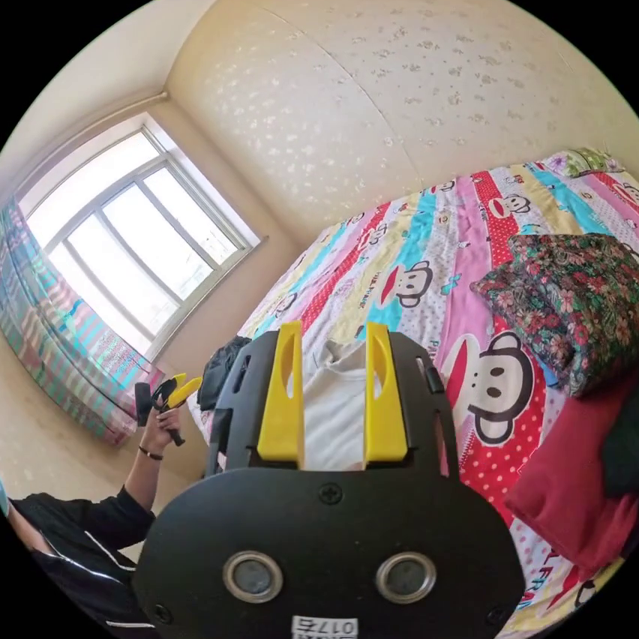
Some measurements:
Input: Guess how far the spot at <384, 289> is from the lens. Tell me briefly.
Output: Looks like 0.65 meters.
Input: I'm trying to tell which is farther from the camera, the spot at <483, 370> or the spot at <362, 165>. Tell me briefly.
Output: The spot at <362, 165> is deeper.
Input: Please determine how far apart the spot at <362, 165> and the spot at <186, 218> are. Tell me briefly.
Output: Roughly 1.66 meters in a straight line.
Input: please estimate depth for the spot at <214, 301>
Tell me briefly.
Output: I'd say 1.63 meters.
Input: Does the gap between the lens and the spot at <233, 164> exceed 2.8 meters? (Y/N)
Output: N
